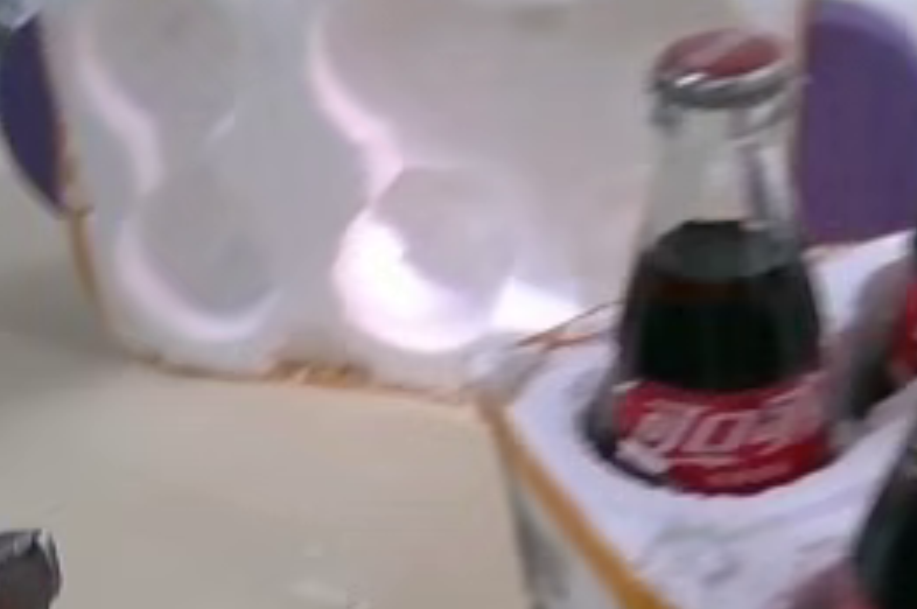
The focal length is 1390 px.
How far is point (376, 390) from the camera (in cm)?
53.0
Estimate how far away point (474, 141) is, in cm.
45.2
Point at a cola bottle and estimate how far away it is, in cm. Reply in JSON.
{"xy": [708, 404], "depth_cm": 30.5}
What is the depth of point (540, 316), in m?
0.482
